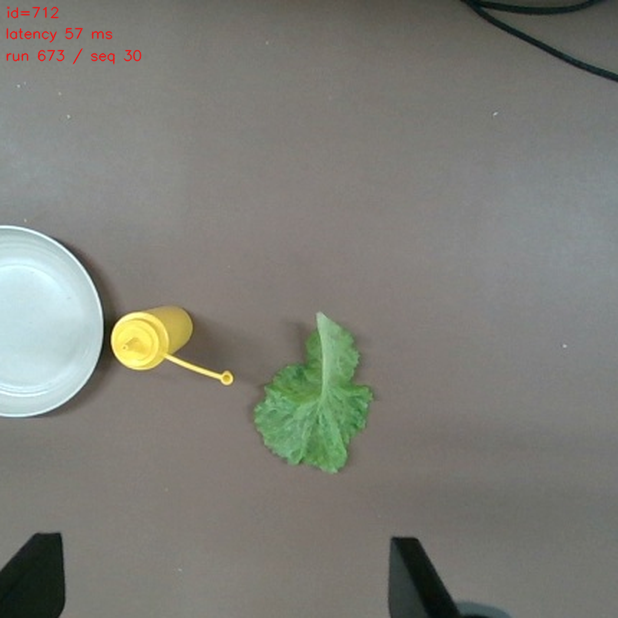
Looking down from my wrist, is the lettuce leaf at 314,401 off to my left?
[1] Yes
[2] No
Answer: 2
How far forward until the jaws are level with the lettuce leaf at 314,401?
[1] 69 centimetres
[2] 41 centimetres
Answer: 2
